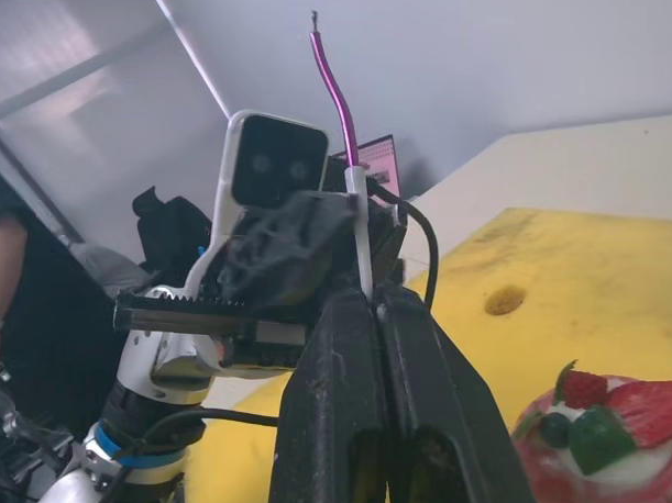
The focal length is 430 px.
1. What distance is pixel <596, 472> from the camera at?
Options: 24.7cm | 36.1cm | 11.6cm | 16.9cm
16.9cm
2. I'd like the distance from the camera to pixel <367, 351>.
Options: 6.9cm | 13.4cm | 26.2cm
6.9cm
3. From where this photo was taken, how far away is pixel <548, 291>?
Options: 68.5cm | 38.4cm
38.4cm
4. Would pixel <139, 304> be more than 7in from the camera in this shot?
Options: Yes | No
No
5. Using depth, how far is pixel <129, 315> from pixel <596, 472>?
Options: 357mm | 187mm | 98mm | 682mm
187mm
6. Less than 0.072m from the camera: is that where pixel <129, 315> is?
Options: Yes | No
No
